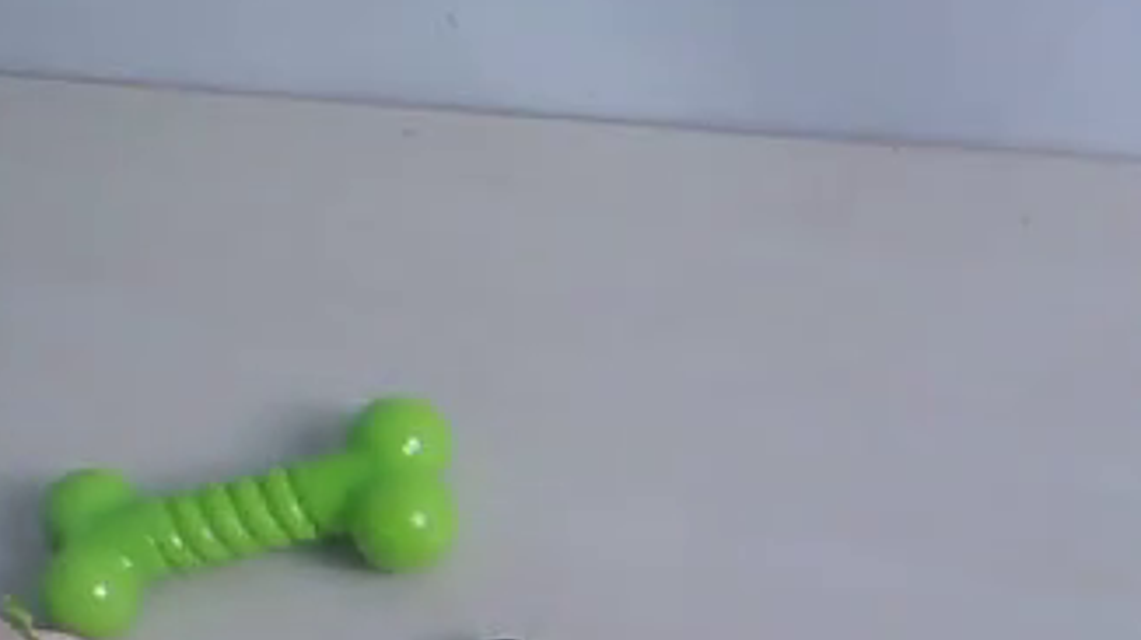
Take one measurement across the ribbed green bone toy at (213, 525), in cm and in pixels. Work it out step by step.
True size ≈ 12.5 cm
Edge pixels: (50, 562), (439, 474)
Size in the image = √((439 - 50)² + (562 - 474)²) = 399 px
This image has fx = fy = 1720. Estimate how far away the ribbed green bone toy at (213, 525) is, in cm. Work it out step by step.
Distance = focal length · true size / size in the image = 1720 · 12.5 / 399 = 53.9 cm
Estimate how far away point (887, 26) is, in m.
0.563
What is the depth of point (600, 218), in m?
0.619
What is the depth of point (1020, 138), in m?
0.581
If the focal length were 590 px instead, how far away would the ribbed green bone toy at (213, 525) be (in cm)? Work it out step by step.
Distance = focal length · true size / size in the image = 590 · 12.5 / 399 = 18.5 cm
